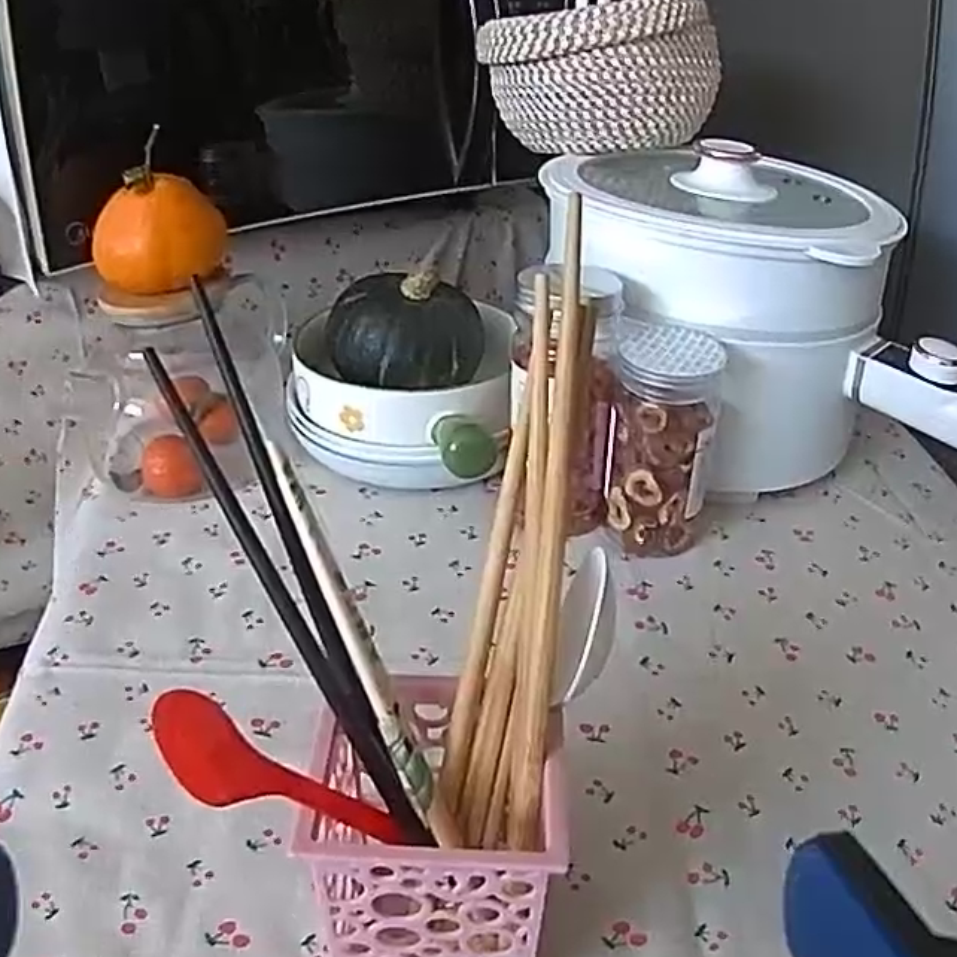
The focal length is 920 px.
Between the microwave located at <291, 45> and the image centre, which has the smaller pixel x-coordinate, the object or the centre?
The object.

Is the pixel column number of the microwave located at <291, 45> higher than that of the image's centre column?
No.

